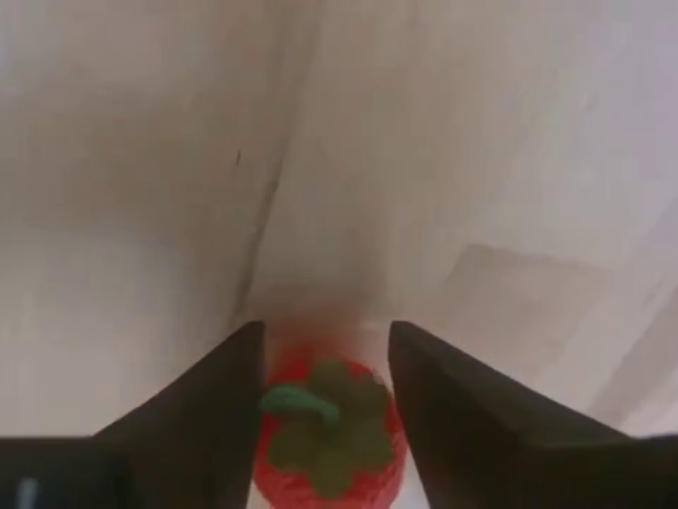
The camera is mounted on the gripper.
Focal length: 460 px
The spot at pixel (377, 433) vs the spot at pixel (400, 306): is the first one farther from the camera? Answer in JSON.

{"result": false}

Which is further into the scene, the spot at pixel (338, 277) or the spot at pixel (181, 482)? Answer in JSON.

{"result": "spot at pixel (338, 277)"}

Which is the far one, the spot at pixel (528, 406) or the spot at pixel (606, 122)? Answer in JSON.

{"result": "spot at pixel (606, 122)"}

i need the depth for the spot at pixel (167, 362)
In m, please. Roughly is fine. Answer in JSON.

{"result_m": 0.12}

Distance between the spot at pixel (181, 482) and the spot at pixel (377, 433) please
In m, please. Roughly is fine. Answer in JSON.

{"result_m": 0.06}

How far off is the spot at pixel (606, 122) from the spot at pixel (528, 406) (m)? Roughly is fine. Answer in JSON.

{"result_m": 0.07}

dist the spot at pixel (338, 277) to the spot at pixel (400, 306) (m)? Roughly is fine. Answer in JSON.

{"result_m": 0.02}

